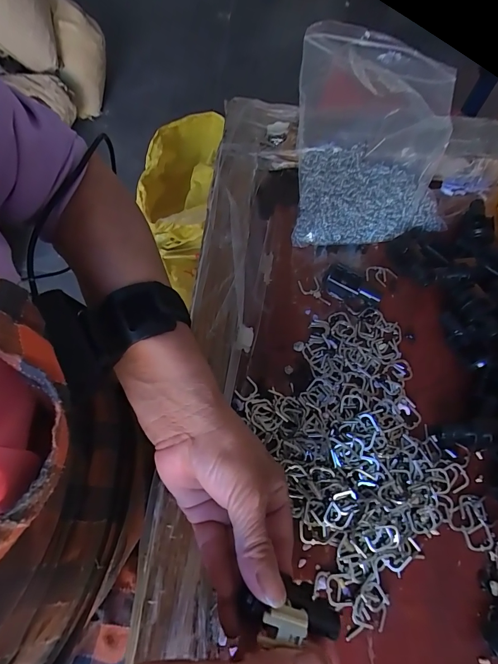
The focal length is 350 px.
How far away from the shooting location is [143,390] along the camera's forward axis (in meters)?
0.21

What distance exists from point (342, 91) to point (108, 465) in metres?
0.44

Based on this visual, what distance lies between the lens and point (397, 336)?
0.31 meters

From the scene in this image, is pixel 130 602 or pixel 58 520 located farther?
pixel 130 602

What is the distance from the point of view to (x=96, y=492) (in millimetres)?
269

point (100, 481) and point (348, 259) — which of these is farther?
point (348, 259)

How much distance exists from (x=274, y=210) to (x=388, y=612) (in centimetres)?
35.8

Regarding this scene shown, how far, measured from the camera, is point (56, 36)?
1.39 m

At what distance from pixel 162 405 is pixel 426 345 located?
0.23m

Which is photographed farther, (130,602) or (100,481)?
(130,602)

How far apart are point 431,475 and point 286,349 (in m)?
0.15

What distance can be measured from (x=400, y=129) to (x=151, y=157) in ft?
2.92

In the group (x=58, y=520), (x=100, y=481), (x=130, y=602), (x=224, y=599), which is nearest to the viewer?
(x=224, y=599)

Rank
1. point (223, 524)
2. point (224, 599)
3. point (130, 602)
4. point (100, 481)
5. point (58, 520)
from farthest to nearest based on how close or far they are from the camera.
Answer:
point (130, 602) > point (100, 481) > point (58, 520) > point (223, 524) > point (224, 599)

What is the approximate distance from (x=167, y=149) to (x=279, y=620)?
126.0cm

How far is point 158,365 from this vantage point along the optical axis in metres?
0.21

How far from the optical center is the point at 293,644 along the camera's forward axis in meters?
0.16

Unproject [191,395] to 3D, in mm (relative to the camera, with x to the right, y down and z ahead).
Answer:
(-33, 37, 201)

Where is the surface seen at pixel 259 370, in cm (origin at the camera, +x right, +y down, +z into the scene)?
(0.9, 3.4, 30.2)

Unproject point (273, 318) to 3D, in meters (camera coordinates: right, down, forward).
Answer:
(0.023, -0.013, 0.325)

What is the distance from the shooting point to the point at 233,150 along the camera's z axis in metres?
0.40

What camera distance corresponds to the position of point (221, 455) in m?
0.19

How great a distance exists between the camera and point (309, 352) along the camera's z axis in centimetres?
30.5
